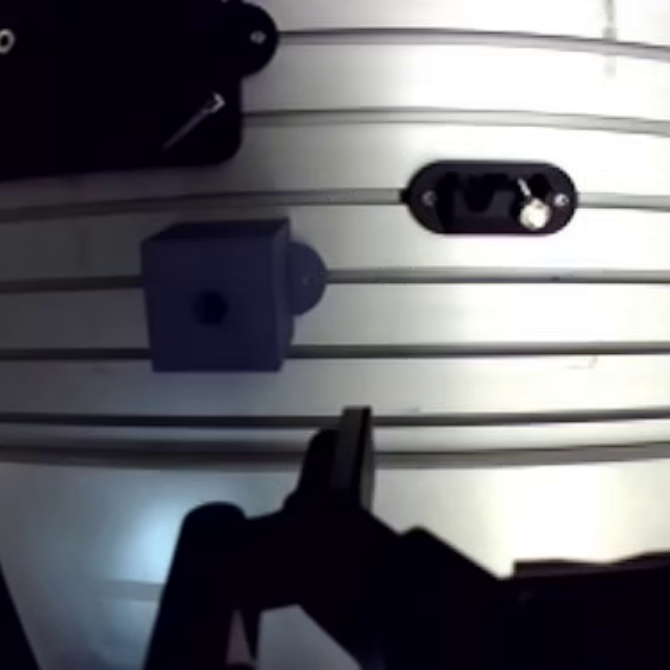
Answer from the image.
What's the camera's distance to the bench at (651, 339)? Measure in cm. 45.6 cm
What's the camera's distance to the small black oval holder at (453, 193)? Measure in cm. 40.3 cm
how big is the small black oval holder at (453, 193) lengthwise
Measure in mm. 109 mm
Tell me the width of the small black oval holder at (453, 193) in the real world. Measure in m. 0.045 m
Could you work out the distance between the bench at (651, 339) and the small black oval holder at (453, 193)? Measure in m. 0.173 m
